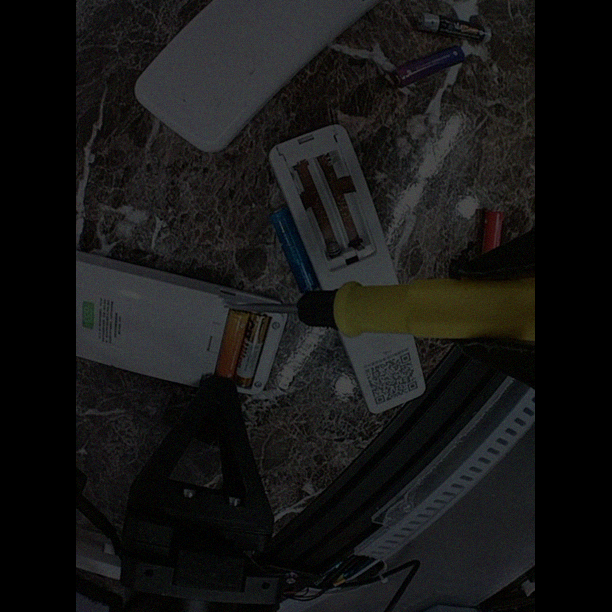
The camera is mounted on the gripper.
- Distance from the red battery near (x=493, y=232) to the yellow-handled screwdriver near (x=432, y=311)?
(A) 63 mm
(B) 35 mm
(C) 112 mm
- C
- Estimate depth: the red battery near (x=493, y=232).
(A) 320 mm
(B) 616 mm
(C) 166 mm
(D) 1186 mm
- C
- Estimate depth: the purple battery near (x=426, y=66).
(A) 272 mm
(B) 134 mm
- B
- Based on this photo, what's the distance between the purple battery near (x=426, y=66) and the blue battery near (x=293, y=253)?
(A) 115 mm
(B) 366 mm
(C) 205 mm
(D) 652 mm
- A
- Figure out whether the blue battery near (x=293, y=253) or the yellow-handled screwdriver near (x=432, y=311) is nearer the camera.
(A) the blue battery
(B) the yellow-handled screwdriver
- B
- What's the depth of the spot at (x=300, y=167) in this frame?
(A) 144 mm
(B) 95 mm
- A
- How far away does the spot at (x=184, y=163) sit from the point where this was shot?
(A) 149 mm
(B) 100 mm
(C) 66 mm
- A
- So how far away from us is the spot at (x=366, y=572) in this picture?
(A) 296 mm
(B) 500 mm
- A
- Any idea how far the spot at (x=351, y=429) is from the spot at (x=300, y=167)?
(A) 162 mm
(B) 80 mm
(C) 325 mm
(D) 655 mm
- A
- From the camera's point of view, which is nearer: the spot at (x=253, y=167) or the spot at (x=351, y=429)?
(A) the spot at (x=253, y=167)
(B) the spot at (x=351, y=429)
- A
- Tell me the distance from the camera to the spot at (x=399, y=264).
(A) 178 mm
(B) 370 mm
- A
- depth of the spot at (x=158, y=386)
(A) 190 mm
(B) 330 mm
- A
